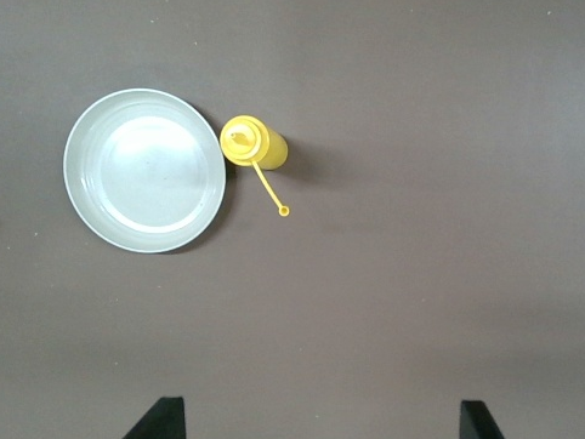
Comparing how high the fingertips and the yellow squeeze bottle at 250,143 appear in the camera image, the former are lower.
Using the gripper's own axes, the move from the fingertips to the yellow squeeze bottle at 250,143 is 87 millimetres to the left, 117 millimetres up and 295 millimetres forward.
